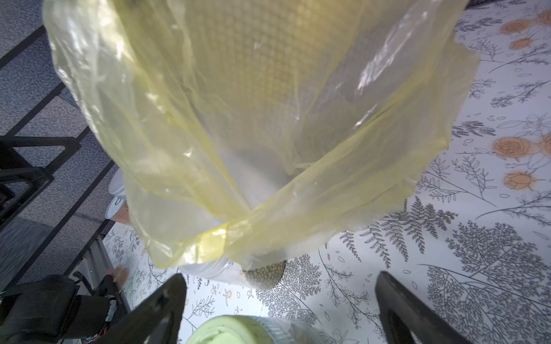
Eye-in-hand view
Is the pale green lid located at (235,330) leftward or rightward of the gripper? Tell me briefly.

Left, no doubt.

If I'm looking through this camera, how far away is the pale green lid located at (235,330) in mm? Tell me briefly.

About 122 mm from the camera.

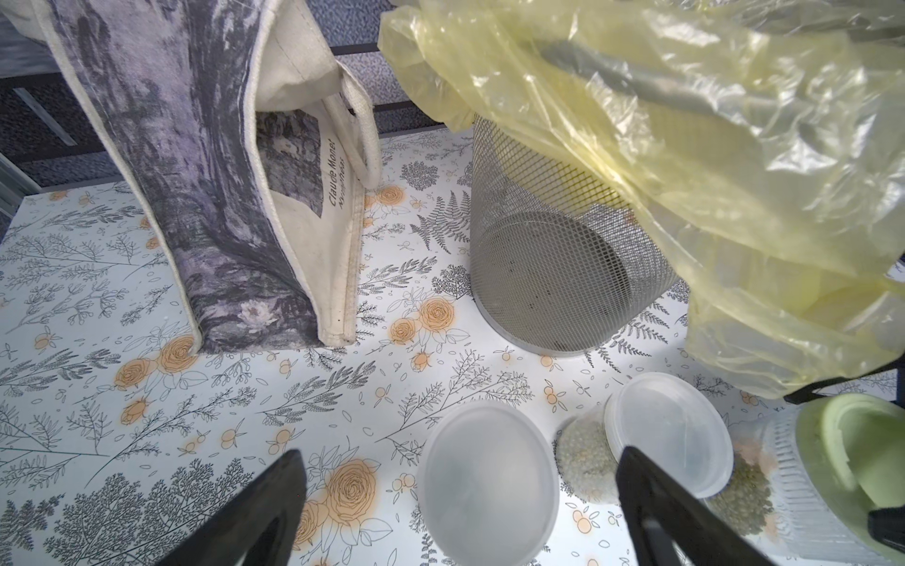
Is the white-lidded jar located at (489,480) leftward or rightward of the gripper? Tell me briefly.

Right, no doubt.

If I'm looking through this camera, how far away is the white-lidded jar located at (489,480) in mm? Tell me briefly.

About 121 mm from the camera.

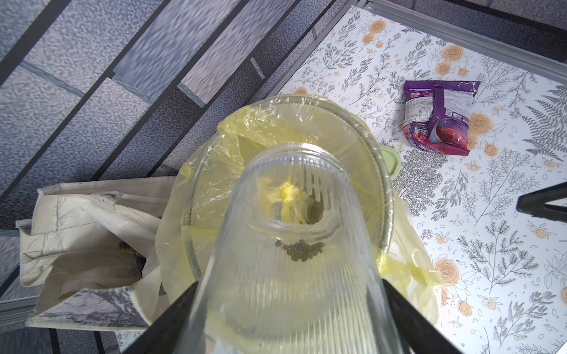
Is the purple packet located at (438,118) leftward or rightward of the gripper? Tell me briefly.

Right, no doubt.

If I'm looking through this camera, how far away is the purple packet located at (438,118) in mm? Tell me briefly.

About 384 mm from the camera.

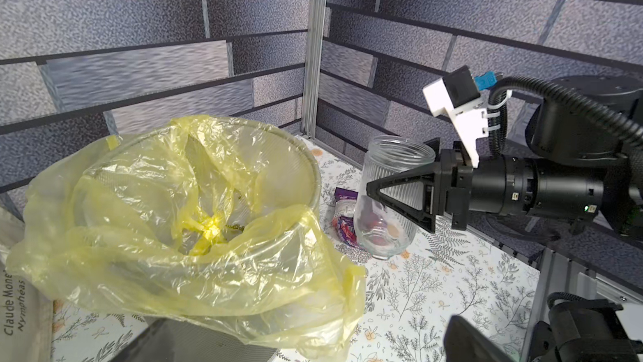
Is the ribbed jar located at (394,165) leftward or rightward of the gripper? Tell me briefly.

Right, no doubt.

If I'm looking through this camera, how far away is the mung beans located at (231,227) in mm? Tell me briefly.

About 406 mm from the camera.

